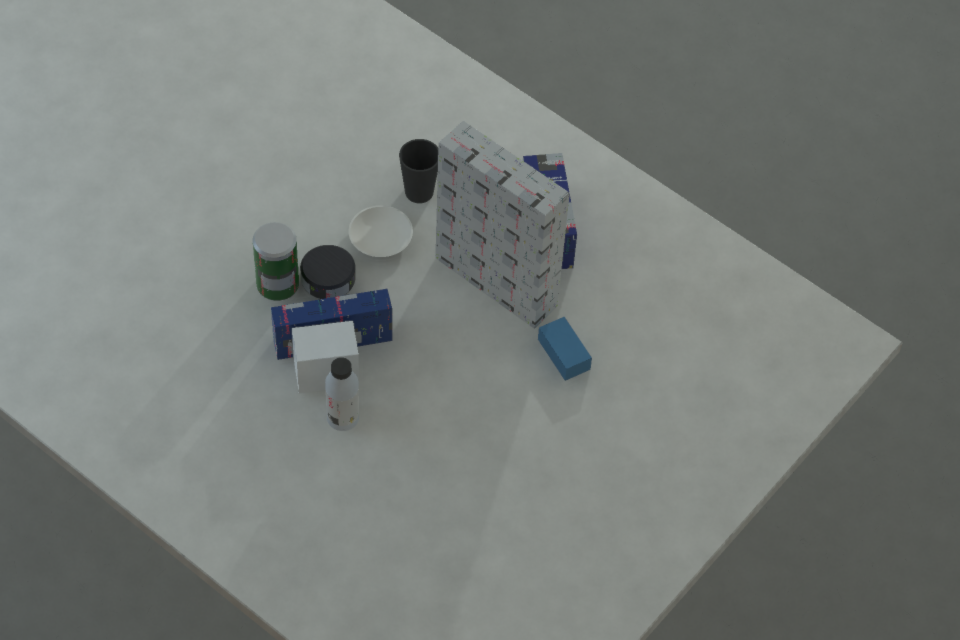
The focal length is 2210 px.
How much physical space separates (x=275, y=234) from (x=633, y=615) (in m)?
0.783

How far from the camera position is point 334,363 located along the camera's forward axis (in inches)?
124.84

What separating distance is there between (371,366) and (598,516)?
16.55 inches

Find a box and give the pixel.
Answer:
[338, 309]

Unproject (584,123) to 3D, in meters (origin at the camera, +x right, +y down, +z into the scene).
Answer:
(0.218, -0.410, 4.610)

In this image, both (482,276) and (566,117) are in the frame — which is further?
(566,117)

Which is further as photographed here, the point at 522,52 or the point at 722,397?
the point at 522,52

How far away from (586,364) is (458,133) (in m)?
0.403

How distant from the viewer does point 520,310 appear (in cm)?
337.6

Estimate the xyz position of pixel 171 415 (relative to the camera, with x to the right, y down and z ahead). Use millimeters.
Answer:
(-458, 142, 3277)

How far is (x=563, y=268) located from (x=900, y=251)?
1.234m

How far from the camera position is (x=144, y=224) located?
3472 mm

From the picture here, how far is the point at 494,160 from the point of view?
3.197 m

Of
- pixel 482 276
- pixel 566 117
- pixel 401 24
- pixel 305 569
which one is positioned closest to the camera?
pixel 305 569

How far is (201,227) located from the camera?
347.2 cm

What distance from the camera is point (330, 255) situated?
340.7cm

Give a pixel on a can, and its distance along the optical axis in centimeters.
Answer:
[276,261], 330.8 centimeters

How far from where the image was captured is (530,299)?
3332 mm

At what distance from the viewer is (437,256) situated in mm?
3444
